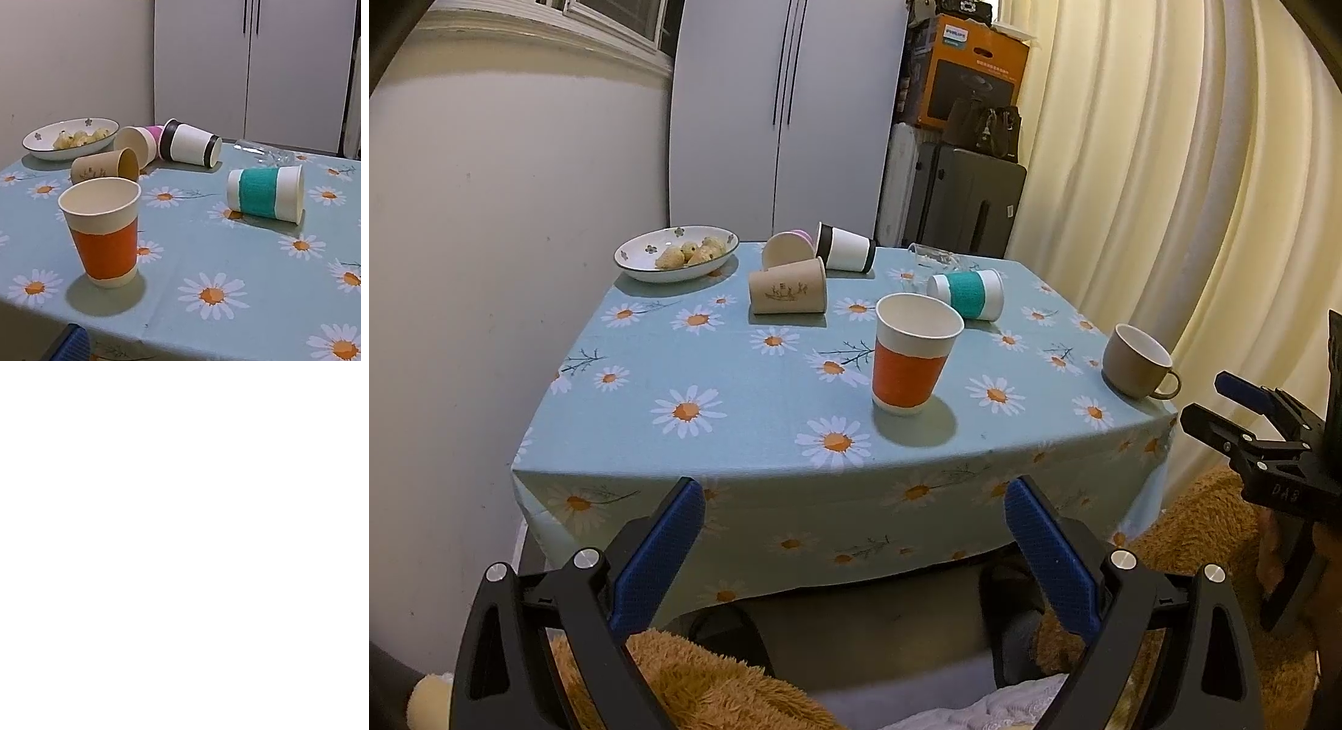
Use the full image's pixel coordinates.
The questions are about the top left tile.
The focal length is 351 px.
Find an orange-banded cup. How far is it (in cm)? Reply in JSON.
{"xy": [106, 234], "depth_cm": 29.5}
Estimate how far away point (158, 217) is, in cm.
45.1
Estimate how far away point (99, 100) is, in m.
1.330
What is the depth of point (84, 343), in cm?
10.6
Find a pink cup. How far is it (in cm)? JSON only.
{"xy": [142, 142], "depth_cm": 54.2}
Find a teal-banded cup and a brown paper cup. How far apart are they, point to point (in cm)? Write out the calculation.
Teal-banded cup: pixel (265, 194), depth ≈ 42.4 cm
Brown paper cup: pixel (106, 164), depth ≈ 45.7 cm
Gap across the image ≈ 21.9 cm
Depth gap = 45.7 − 42.4 = 3.3 cm
Total distance = √(gap across the image² + depth gap²) = √(21.9² + 3.3²) = 22.1 cm
